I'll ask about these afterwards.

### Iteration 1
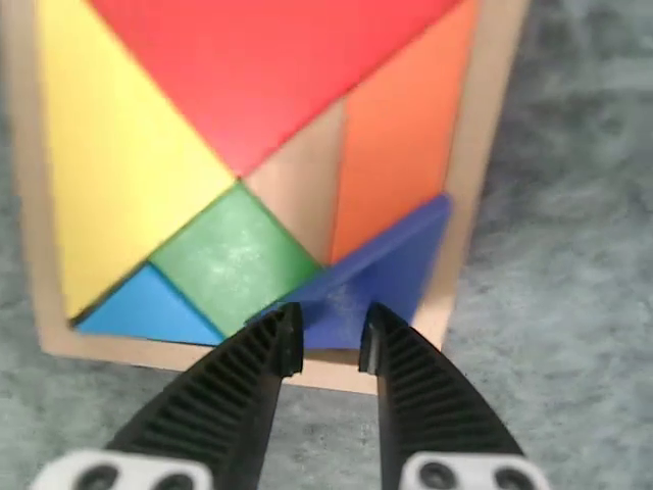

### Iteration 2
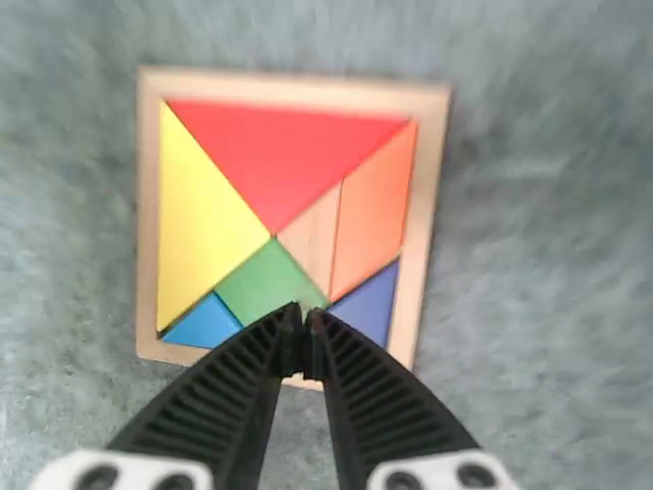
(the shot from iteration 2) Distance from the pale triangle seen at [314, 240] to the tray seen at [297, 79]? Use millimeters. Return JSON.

{"value_mm": 65}

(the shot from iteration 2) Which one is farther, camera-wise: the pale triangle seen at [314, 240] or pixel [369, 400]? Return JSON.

{"value": "pale triangle seen at [314, 240]"}

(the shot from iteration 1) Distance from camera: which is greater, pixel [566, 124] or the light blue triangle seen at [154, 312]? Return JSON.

{"value": "light blue triangle seen at [154, 312]"}

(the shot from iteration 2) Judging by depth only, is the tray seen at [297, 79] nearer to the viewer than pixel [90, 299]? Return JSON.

{"value": true}

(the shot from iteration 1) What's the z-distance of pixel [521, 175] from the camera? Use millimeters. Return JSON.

{"value_mm": 124}

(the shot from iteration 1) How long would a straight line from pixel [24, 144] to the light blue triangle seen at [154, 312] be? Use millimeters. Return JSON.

{"value_mm": 58}

